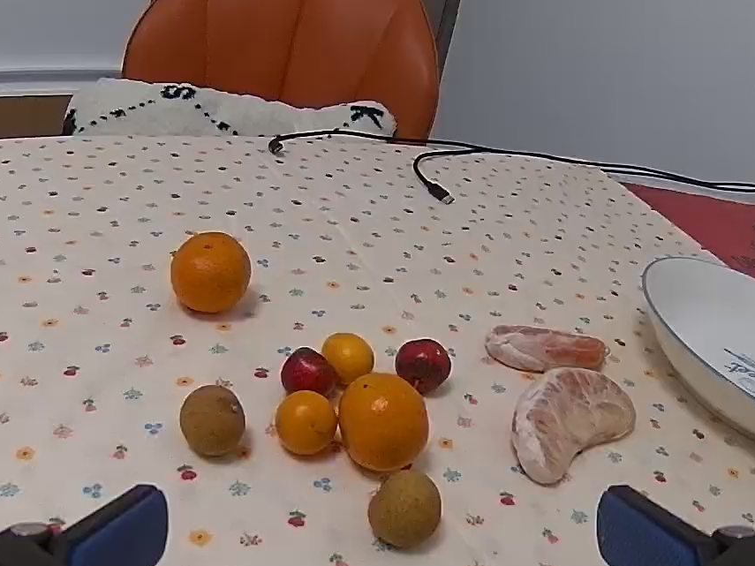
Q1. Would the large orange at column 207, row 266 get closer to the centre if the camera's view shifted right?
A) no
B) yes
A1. A

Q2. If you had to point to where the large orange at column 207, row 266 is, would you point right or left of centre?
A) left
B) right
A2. A

